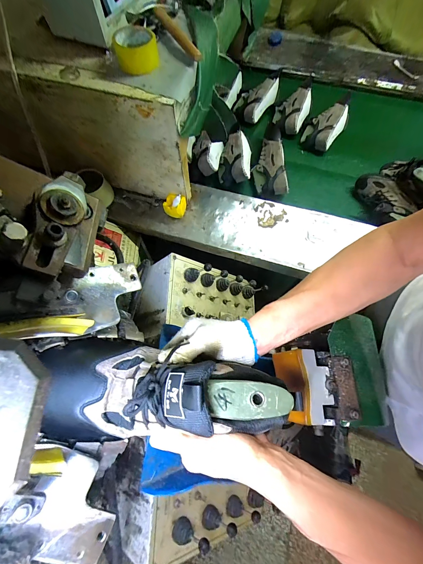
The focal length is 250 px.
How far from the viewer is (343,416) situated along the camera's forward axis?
352mm

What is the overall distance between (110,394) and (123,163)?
2.346ft

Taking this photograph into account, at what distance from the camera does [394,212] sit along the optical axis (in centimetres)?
82.5

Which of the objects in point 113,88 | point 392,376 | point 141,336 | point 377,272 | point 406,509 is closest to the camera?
point 377,272

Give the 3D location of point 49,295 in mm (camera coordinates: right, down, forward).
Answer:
(-153, 13, 234)

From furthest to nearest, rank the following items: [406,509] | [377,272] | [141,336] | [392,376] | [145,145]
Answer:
[406,509]
[145,145]
[392,376]
[141,336]
[377,272]

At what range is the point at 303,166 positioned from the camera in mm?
961

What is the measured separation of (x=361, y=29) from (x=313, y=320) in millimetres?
1870

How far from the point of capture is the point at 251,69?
1.16m

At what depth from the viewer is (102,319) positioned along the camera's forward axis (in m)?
0.34

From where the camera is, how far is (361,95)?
101.0 centimetres

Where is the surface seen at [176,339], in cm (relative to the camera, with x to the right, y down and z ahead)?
(-5.1, 8.4, 36.1)

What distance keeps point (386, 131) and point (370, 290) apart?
1.09 metres

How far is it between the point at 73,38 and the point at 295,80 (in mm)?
923

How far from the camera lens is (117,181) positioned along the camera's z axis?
857mm

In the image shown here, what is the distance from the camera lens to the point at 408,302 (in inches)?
18.11

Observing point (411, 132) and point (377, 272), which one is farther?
point (411, 132)

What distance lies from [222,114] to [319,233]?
19.17 inches

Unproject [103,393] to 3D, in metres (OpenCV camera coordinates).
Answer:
(-0.120, 0.123, 0.275)

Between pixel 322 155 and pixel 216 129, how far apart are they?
0.48 metres

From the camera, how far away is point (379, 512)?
0.27 m

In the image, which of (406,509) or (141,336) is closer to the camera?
(141,336)

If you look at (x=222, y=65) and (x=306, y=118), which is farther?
(x=306, y=118)
